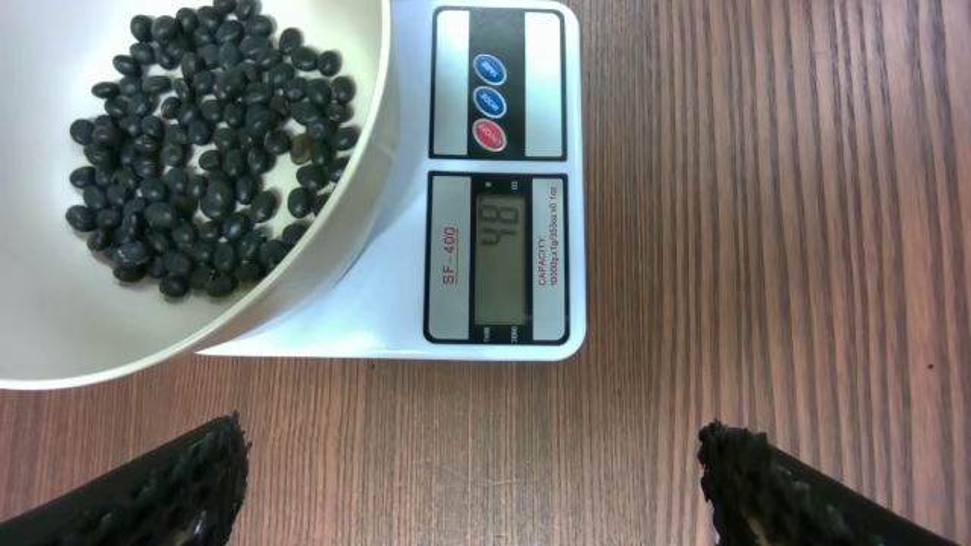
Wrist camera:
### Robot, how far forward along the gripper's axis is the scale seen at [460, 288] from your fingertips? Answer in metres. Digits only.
0.099

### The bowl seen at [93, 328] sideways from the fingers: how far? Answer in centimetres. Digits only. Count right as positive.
-12.8

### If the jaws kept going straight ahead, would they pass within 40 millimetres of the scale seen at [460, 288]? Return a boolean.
True

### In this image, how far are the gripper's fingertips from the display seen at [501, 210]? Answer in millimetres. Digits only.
117

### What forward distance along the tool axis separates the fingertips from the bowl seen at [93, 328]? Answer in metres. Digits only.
0.065

